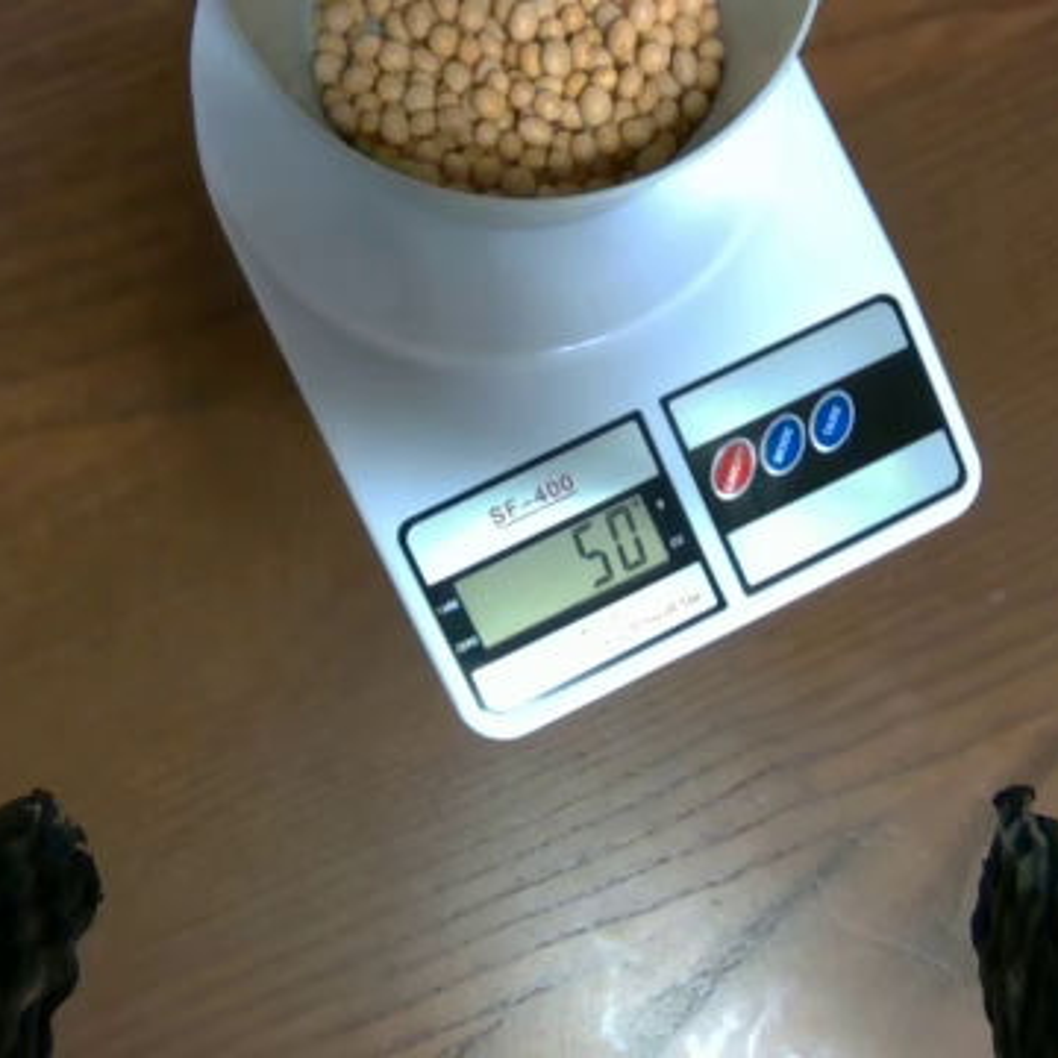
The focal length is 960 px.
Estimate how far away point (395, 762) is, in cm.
25.3
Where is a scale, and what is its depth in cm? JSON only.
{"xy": [630, 395], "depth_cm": 23.9}
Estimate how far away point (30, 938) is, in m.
0.091
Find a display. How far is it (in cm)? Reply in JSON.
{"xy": [598, 553], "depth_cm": 24.0}
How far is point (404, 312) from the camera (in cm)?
21.9
